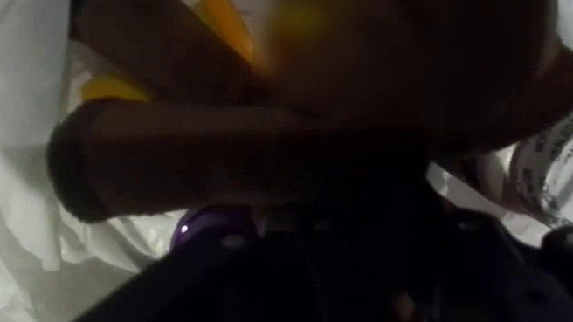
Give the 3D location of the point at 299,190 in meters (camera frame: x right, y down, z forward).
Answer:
(0.002, 0.006, 0.136)

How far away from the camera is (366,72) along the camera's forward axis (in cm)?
13.4

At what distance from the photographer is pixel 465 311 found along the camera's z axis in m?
0.111

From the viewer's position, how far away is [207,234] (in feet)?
0.405

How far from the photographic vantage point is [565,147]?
189mm

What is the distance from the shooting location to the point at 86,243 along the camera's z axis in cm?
22.5

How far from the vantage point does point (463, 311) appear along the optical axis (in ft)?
0.368

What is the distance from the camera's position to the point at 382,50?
13.3cm

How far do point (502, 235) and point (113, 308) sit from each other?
0.076 m

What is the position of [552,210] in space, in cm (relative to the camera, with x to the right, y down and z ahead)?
(7.8, 1.4, 19.6)

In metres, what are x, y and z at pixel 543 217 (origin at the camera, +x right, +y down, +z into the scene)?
(0.076, 0.017, 0.199)

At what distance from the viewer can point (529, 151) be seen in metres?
0.196

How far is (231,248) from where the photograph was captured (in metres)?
0.118
